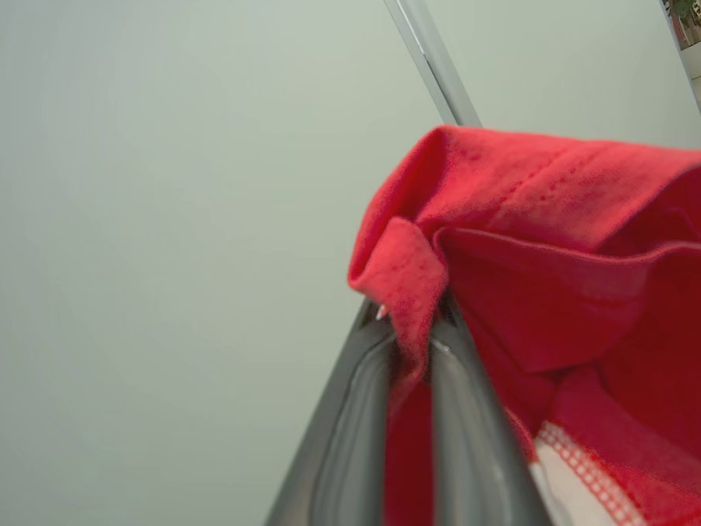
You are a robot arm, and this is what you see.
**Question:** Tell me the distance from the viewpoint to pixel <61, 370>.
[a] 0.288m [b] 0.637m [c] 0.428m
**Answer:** c

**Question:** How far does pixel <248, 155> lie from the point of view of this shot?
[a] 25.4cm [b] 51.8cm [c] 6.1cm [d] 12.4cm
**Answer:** b

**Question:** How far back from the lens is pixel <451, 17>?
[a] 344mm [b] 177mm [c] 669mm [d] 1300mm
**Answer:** c

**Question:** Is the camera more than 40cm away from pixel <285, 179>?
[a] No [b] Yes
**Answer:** b

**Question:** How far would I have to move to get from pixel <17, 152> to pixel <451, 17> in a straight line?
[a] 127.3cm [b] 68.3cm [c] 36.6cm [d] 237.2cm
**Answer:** b

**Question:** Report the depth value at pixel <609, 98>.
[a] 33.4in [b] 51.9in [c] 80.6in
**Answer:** a

